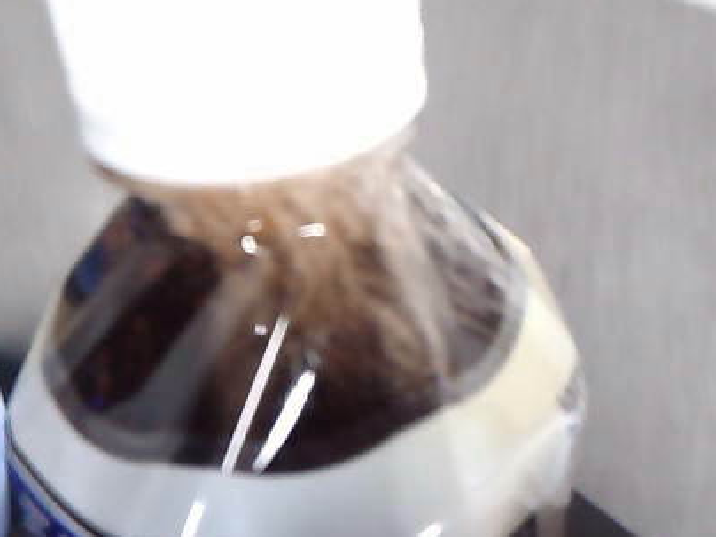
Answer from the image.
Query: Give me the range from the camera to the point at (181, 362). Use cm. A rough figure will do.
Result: 7 cm.
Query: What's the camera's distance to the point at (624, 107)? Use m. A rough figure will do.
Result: 0.55 m.
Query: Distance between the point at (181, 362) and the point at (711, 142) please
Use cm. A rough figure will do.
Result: 56 cm.
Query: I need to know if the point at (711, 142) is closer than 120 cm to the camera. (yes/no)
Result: Yes.
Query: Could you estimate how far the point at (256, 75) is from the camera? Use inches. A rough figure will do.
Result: 3 in.
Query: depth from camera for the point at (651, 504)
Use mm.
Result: 405 mm.
